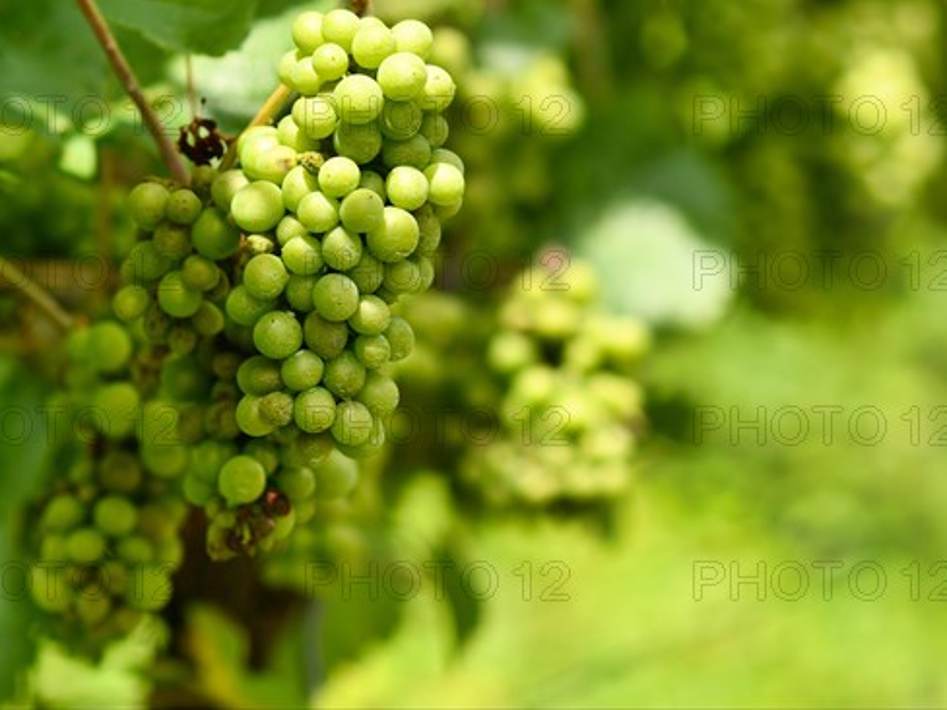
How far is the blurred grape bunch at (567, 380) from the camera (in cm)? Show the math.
Edge pixels: (581, 261), (533, 507)
True span ≈ 9.4 cm
Span in pixels = √((581 - 533)² + (507 - 261)²) = 251 px
Focal length ≈ 4250 px
Depth = focal length · true span / span in pixels = 4250 · 9.4 / 251 = 159.2 cm
